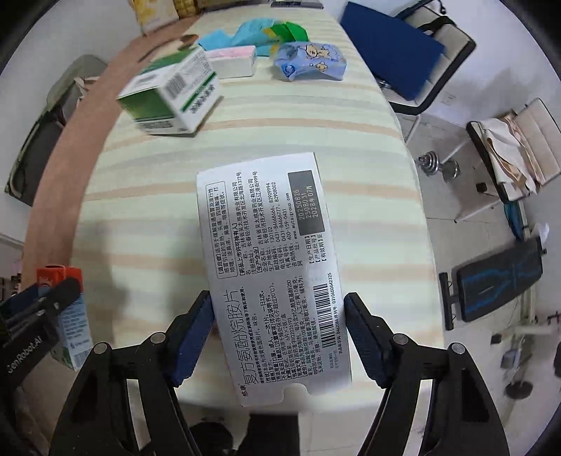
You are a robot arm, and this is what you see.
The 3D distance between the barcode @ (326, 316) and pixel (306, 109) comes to 239 millimetres.
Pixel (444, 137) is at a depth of 1049 millimetres.
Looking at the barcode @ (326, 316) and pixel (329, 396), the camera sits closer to the barcode @ (326, 316).
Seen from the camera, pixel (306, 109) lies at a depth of 235 millimetres.
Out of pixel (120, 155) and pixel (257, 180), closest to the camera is pixel (257, 180).
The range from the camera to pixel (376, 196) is 202 millimetres.
